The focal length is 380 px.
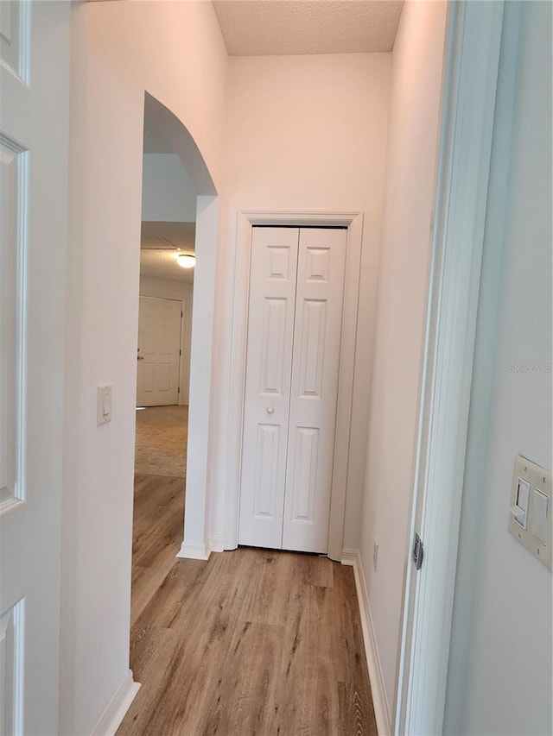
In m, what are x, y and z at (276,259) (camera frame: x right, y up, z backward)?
(0.00, 0.67, -2.33)

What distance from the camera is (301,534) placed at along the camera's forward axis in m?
2.42

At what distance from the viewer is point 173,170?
10.6 ft

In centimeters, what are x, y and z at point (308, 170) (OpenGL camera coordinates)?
(19, 118, -224)

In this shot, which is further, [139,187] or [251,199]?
[251,199]

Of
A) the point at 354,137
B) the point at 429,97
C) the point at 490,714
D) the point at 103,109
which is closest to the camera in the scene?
the point at 490,714

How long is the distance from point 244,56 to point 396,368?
6.90 ft

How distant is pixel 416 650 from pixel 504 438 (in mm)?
476

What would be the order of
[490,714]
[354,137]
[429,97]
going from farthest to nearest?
1. [354,137]
2. [429,97]
3. [490,714]

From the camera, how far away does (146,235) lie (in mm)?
3971

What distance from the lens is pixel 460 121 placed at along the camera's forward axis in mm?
681

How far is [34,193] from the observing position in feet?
2.20

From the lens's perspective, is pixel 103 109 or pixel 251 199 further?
pixel 251 199

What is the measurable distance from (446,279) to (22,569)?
3.12 ft

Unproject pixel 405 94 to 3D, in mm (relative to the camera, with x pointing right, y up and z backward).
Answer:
(574, 1217, -1679)

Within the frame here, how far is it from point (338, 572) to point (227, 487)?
0.83 metres

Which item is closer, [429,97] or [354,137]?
[429,97]

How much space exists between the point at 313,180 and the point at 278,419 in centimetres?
147

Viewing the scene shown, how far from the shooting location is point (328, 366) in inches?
92.3

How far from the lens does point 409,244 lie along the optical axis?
4.72 feet

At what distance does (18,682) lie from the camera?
0.71 m

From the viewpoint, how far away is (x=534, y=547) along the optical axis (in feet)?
1.77

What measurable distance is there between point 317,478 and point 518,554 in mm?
1861
